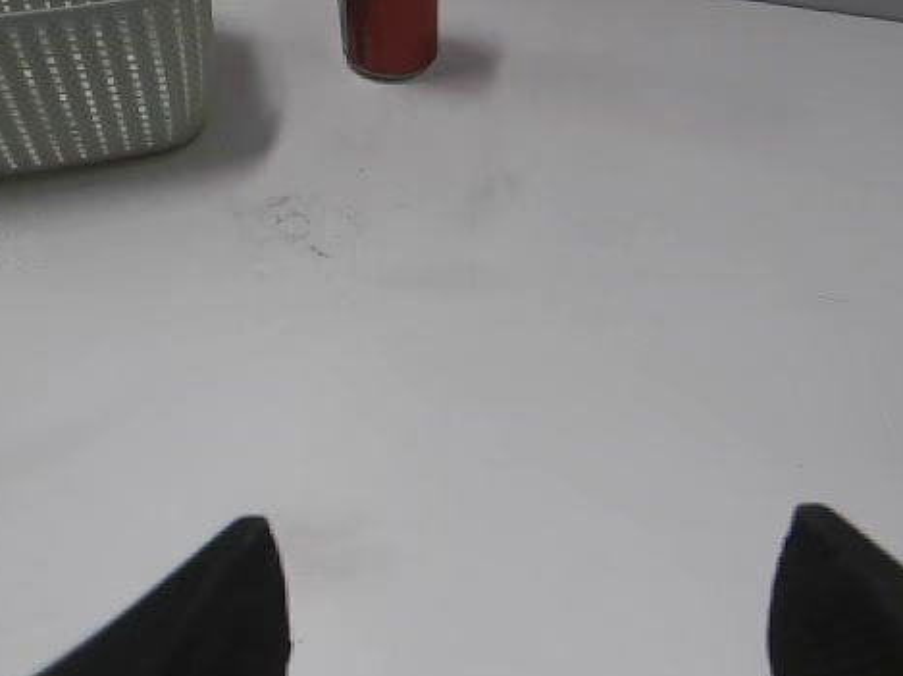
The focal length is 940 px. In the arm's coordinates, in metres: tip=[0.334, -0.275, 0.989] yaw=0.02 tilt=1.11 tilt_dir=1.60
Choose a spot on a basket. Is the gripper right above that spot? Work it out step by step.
Basket: at (60, 81)
Going straight down, the gripper lands: below the picture
Offset right in the picture ~ -0.207 m
Offset up in the picture ~ 0.324 m
Picture right, in the arm's axes = (cos(yaw), sin(yaw)) = (cos(0.02), sin(0.02)) = (1.000, 0.020)
Picture up, in the arm's axes = (-sin(yaw), cos(yaw)) = (-0.020, 1.000)
Move = offset right * picture right + offset up * picture up = -0.207 * (1.000, 0.020) + 0.324 * (-0.020, 1.000) = (-0.213, 0.320) m
New position = tip + move = (0.334, -0.275) + (-0.213, 0.320) = (0.121, 0.045) m
Length of the move = sqrt((-0.213)**2 + 0.320**2) = 0.384 m
Lined up (within 0.02 m)? 0.384 >= 0.02, so no
